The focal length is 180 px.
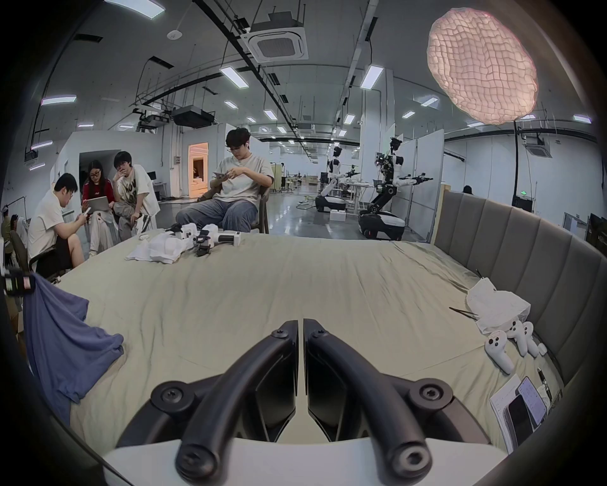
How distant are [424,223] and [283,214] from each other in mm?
2784

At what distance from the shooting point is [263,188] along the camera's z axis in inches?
58.92

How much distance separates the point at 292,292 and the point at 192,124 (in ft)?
26.09

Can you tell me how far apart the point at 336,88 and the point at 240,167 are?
6.36 meters

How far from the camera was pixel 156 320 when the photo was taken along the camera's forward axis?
324mm

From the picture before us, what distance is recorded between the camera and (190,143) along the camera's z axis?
5717mm

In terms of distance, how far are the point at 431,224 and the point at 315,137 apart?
6.28 metres

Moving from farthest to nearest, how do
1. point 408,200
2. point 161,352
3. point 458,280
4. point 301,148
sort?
point 301,148 > point 408,200 > point 458,280 > point 161,352

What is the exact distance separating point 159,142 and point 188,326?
8416 mm

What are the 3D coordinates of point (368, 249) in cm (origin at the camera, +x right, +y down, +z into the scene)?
(31.5, 2.9, 84.3)

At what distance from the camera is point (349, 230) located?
2855mm

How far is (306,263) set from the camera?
2.246 ft

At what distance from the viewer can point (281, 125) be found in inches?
263.54

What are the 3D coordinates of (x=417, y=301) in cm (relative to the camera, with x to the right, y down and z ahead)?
(35.0, 17.8, 46.5)

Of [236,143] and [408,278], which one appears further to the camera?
[236,143]

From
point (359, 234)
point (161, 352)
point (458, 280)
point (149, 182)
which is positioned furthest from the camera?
point (359, 234)

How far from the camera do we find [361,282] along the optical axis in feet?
1.87

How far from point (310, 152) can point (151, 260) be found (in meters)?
7.18

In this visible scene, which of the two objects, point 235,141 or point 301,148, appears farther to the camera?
point 301,148

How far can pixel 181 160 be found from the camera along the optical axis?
5884 mm

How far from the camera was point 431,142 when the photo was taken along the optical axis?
2083 mm

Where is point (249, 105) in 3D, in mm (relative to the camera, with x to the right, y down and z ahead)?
(-2196, -5628, 5720)

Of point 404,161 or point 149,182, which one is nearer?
point 149,182
